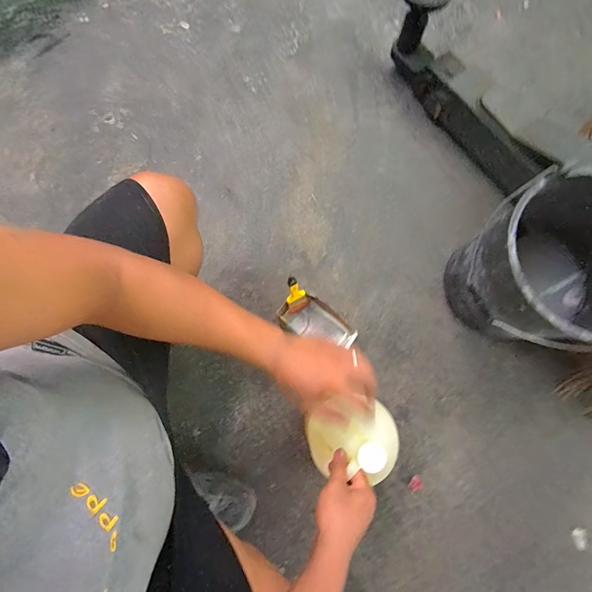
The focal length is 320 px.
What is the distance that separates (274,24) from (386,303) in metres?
0.89

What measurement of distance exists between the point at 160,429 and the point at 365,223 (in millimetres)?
653

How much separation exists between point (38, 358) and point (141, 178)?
0.27 metres

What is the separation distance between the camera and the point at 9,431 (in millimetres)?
222

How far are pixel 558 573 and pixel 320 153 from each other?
3.781ft

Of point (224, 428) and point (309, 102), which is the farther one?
point (309, 102)

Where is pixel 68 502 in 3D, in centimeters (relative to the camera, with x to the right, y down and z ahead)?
(-16.8, 15.2, 23.7)

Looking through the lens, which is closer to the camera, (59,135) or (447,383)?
(447,383)

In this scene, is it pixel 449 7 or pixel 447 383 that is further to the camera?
pixel 449 7

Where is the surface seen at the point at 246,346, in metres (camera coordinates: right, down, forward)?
(-0.061, 0.063, 0.399)

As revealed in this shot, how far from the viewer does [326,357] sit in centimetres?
42.8

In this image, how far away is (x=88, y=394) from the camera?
1.153ft

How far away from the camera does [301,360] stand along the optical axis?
424 millimetres

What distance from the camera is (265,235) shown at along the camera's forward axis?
83.2 cm

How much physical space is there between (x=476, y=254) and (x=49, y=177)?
108.2 cm

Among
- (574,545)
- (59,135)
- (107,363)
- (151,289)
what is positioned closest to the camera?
(151,289)

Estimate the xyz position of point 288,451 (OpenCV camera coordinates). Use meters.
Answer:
(-0.018, 0.359, 0.741)

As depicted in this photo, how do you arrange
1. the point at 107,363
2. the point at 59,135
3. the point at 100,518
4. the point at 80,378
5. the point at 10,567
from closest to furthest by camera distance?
the point at 10,567 → the point at 100,518 → the point at 80,378 → the point at 107,363 → the point at 59,135

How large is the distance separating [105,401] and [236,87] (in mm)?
904

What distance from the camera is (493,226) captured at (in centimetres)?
62.1

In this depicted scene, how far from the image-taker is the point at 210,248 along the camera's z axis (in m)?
0.83

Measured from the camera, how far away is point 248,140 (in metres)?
0.88

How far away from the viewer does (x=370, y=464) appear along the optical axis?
46.0 cm
